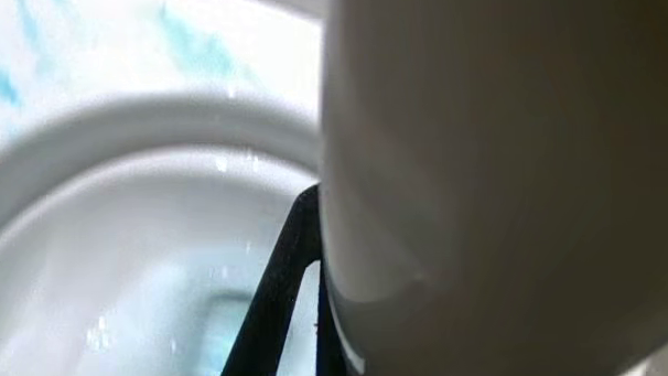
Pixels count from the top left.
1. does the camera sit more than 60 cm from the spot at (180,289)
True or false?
false
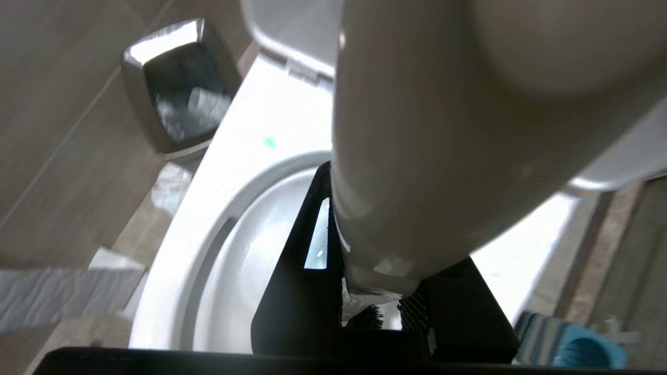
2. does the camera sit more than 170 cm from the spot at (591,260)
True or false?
false
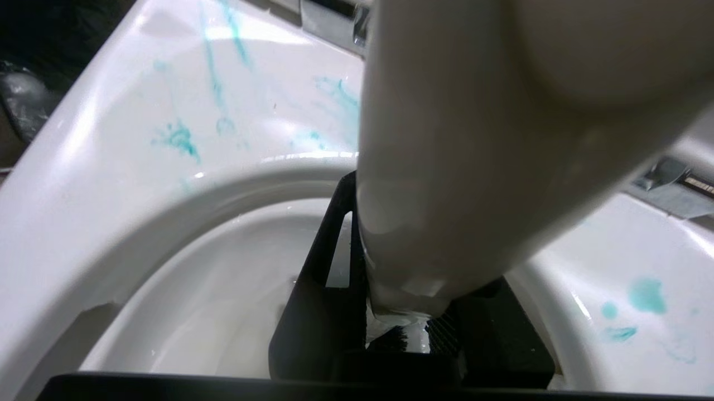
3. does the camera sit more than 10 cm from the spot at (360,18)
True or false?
true
